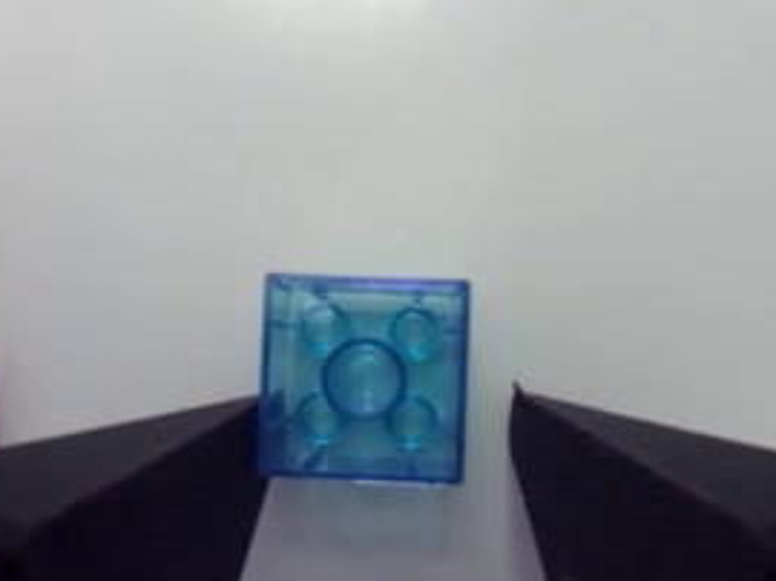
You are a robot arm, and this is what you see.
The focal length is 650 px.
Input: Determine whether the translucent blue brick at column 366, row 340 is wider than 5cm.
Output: No
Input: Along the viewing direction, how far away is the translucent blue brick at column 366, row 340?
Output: Its depth is about 10.0cm.
